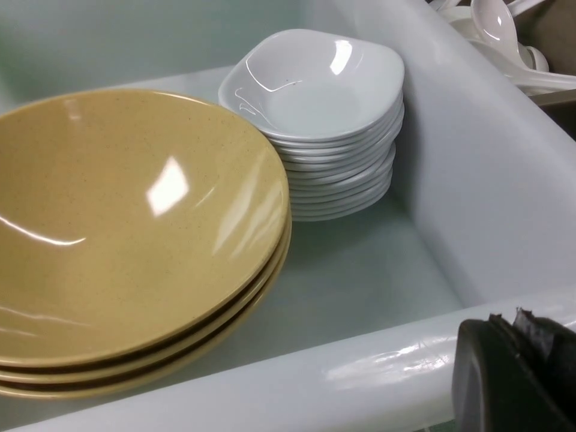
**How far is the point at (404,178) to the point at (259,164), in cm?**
14.6

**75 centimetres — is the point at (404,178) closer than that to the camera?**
yes

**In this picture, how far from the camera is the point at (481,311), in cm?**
21.4

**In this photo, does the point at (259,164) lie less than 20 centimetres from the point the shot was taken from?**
no

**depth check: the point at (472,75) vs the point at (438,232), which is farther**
point at (438,232)

